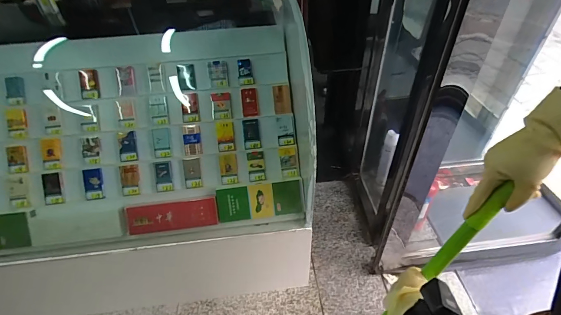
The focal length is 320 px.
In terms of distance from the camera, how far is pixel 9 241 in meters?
0.992

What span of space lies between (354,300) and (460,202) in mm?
783

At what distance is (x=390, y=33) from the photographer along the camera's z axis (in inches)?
52.69

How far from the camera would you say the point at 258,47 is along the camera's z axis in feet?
3.722

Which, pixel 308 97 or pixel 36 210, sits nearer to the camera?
pixel 308 97

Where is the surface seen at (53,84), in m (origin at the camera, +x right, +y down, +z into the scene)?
(-0.775, -0.250, 1.079)

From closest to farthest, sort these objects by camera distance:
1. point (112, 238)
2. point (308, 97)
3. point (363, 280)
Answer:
point (308, 97) < point (112, 238) < point (363, 280)

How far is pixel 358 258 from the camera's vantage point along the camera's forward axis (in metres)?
1.451

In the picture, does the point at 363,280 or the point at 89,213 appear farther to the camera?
the point at 363,280

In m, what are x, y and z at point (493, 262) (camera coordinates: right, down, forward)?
(0.966, 0.476, 1.438)

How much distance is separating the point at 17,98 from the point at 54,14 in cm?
32.2

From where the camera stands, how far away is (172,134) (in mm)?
1073

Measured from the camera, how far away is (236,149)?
108.2 centimetres

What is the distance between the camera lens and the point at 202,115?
108.6cm

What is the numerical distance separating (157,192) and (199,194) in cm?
13.9

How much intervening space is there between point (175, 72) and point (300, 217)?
2.170ft

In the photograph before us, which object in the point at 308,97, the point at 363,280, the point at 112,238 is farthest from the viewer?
the point at 363,280

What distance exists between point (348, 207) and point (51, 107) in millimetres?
1365

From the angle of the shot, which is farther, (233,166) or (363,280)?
(363,280)

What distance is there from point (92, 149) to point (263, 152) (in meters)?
0.566

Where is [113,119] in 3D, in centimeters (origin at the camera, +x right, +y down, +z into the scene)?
(-56.3, -13.0, 106.7)

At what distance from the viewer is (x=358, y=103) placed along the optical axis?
214.8cm

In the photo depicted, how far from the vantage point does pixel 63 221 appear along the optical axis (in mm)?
1014
